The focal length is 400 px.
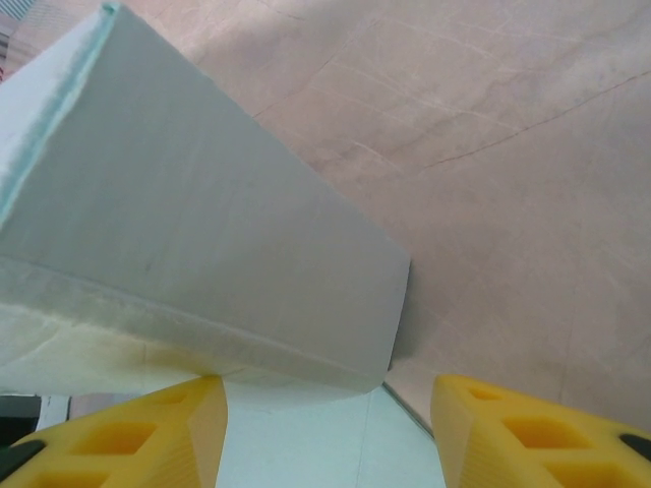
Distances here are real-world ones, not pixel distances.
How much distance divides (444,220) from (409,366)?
47 millimetres

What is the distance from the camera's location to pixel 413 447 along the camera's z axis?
0.393 ft

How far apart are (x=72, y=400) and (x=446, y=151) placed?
0.302 m

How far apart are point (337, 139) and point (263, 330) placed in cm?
9.8

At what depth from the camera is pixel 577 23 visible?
0.107 metres

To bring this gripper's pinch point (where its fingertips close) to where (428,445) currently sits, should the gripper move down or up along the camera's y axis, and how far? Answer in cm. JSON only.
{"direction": "down", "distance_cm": 2.4}

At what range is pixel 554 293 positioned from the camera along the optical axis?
102mm

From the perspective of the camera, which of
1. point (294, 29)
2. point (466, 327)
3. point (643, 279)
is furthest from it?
point (294, 29)

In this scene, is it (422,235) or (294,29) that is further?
(294,29)

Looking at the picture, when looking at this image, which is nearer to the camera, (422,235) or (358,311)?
(358,311)

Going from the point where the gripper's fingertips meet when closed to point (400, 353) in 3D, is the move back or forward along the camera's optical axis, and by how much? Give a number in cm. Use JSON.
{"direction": "forward", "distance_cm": 3.4}

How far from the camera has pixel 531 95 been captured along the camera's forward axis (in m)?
0.112

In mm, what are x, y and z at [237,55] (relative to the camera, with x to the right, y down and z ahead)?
(-44, -101, 211)

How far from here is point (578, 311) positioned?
9.8 cm

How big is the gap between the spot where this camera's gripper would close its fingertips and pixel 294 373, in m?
0.009

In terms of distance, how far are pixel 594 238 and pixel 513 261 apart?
0.020 m

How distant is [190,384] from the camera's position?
0.084 meters

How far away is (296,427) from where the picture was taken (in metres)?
0.150

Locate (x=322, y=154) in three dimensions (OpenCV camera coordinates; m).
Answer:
(0.001, -0.037, 0.161)

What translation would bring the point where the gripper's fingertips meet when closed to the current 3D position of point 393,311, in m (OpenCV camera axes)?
(0.020, -0.015, 0.028)

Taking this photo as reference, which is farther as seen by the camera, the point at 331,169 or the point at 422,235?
the point at 331,169

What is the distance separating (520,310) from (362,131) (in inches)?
3.26

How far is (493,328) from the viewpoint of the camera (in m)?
0.110

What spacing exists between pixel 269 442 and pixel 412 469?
6.2 centimetres

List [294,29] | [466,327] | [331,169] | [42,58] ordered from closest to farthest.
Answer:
1. [42,58]
2. [466,327]
3. [331,169]
4. [294,29]

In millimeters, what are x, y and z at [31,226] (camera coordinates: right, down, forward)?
(-37, -2, 50)

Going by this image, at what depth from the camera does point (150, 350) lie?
0.235 ft
